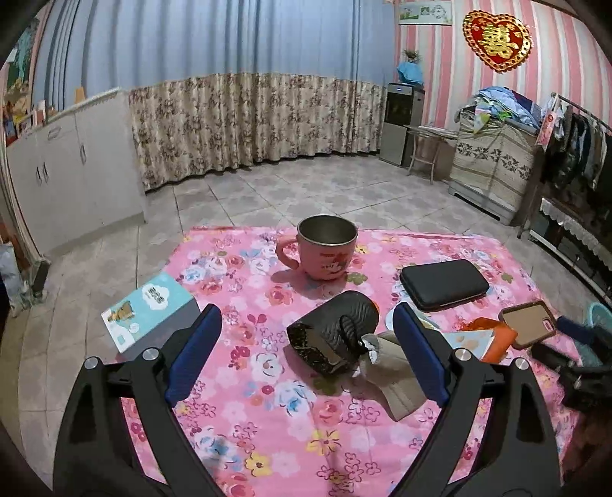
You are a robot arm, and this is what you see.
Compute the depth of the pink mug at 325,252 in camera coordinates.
282 millimetres

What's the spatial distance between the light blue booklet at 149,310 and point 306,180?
1860 millimetres

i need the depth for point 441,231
1368 millimetres

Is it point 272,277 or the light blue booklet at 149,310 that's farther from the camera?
point 272,277

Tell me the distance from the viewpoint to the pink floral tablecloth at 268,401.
184 millimetres

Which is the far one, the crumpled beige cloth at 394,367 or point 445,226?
point 445,226

